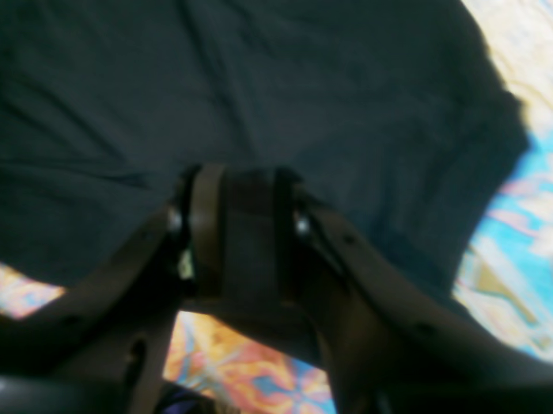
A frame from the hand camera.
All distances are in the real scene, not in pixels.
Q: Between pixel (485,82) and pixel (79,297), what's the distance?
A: Somewhere around 200 millimetres.
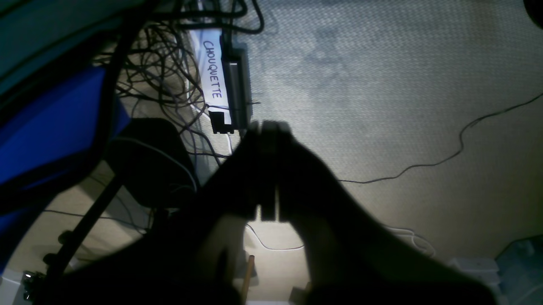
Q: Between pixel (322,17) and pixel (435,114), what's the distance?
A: Somewhere around 415 millimetres.
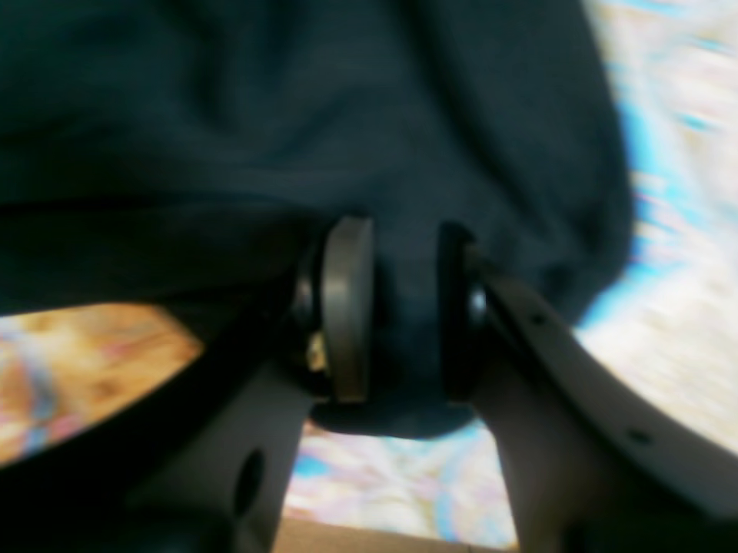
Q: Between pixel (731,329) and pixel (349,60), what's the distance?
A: Somewhere around 210 millimetres.
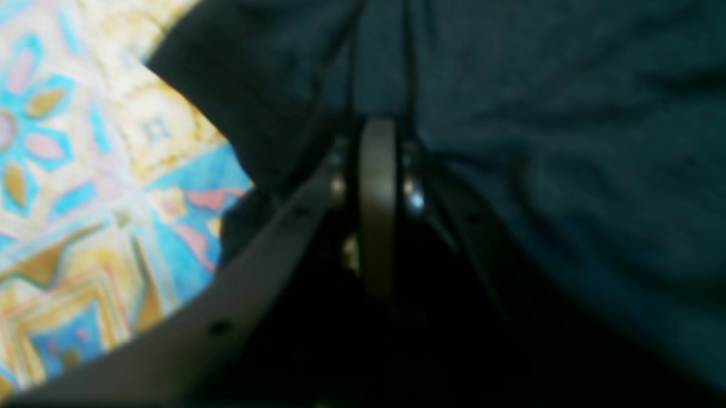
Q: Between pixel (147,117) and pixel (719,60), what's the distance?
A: Somewhere around 179 millimetres.
